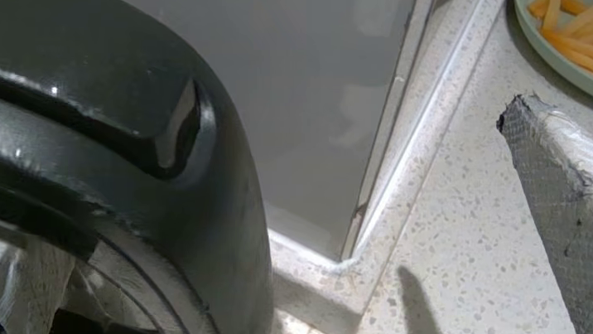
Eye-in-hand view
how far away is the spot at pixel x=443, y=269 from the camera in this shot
That's 297mm.
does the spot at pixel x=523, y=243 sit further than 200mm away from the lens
yes
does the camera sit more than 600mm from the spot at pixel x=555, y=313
no
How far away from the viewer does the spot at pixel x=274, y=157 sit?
Approximately 203mm.
